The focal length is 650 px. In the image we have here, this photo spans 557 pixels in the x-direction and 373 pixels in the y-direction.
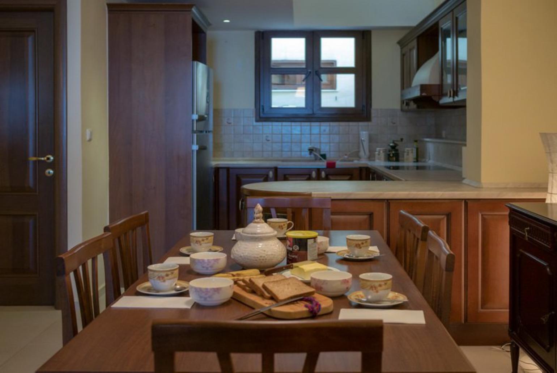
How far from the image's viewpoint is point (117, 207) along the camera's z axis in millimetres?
5191

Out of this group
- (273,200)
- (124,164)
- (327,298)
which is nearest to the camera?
(327,298)

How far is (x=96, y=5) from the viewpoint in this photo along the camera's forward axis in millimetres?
4840

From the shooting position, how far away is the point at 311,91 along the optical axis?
7055mm

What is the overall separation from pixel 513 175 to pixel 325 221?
1.41 metres

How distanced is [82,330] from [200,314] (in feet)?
0.93

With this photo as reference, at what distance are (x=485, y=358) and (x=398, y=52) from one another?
4386mm

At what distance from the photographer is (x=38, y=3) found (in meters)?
4.37

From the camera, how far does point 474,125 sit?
155 inches

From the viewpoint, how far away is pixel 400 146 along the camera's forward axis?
283 inches

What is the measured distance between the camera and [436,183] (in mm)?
4086

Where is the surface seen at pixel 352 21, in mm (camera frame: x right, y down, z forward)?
(778, -1724, 6816)

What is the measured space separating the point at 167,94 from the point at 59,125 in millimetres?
1071

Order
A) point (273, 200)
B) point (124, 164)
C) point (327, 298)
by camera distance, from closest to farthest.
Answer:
1. point (327, 298)
2. point (273, 200)
3. point (124, 164)

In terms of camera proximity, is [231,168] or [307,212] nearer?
[307,212]

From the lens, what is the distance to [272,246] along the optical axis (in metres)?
2.05

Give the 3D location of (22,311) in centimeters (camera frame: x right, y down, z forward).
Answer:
(-171, 84, 436)

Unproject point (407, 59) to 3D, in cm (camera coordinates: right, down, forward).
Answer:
(132, -129, 663)

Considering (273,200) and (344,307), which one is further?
(273,200)

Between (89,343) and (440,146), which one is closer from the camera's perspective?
(89,343)

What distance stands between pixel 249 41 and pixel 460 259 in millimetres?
4199

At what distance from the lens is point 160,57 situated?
17.1 feet

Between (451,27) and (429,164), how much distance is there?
1869 mm
